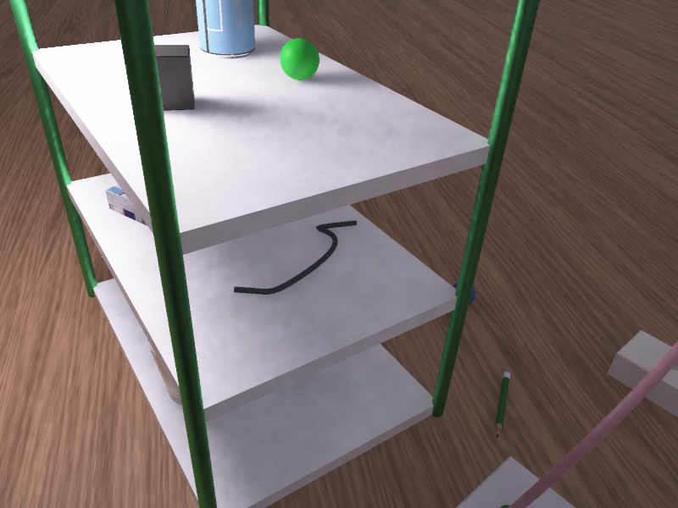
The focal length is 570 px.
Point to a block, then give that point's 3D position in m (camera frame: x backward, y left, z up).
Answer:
(175,76), at (-0.527, 0.150, 0.163)

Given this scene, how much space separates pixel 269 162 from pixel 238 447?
0.356 metres

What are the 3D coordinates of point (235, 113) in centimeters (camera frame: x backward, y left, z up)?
(-54.5, 9.9, 13.3)

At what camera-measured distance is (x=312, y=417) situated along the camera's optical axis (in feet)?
2.276

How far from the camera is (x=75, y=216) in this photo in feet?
2.617

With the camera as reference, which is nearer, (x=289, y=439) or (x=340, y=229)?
(x=289, y=439)

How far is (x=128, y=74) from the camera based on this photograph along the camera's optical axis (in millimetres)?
306

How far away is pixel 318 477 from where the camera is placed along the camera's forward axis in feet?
2.122

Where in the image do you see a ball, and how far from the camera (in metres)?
(299, 59), 0.601 metres

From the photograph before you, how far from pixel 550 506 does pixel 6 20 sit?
240.2 cm

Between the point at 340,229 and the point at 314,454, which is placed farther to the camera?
the point at 340,229

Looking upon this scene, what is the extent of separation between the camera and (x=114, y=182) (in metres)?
0.782

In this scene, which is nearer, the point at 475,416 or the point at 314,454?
the point at 314,454

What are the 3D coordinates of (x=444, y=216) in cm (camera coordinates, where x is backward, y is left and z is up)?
(-112.6, -20.7, 7.4)

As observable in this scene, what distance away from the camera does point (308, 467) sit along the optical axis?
25.11 inches

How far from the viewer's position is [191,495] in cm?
62.3

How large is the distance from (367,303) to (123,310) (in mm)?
416

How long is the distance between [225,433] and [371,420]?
0.175m

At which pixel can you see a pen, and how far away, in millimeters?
[502, 402], 738 millimeters

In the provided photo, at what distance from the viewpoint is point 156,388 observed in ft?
2.360
